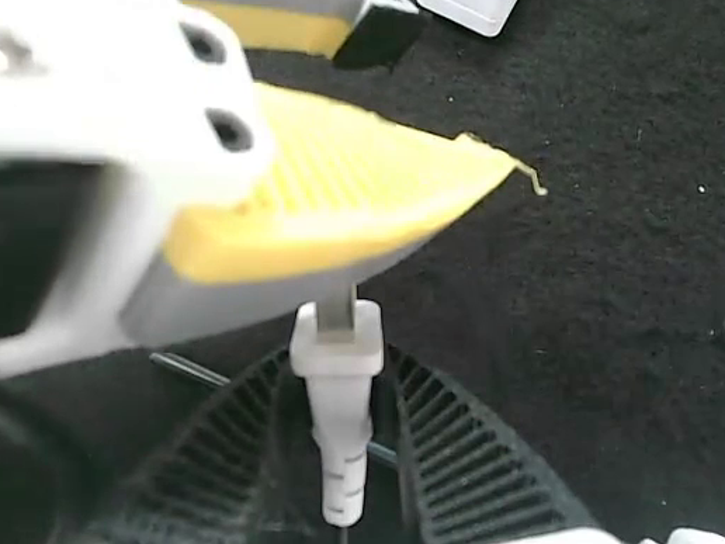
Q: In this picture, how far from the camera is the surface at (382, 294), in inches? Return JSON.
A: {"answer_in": 7.1}
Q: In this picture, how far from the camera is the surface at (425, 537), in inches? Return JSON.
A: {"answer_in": 3.3}
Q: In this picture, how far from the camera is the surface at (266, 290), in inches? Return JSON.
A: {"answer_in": 3.0}
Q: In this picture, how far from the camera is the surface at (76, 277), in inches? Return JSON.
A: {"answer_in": 2.6}
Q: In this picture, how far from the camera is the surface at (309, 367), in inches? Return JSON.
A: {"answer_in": 4.5}
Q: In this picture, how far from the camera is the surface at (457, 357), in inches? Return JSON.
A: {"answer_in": 6.9}
